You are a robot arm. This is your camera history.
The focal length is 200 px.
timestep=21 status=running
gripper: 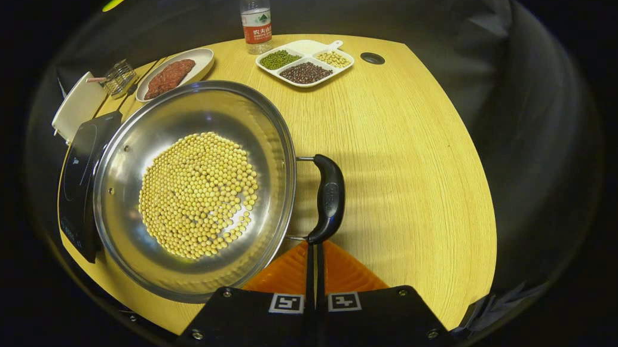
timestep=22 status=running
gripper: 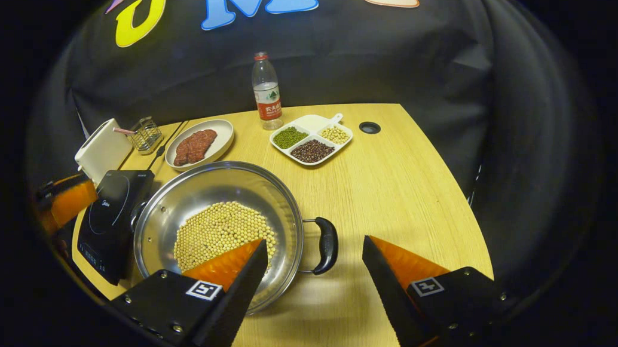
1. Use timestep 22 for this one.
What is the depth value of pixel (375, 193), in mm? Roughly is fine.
310 millimeters
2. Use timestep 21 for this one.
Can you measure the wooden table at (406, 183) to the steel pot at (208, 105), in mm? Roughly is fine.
273 millimeters
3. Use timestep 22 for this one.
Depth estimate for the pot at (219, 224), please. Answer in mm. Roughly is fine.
282 millimeters
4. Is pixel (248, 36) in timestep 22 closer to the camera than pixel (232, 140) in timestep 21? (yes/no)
no
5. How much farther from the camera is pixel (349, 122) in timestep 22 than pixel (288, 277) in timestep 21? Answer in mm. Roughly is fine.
382 millimeters
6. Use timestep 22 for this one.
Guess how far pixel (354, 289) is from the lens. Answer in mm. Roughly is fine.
202 millimeters
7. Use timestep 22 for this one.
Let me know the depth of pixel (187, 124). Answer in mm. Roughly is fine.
561 millimeters
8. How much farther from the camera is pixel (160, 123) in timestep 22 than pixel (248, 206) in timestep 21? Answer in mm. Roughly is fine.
372 millimeters
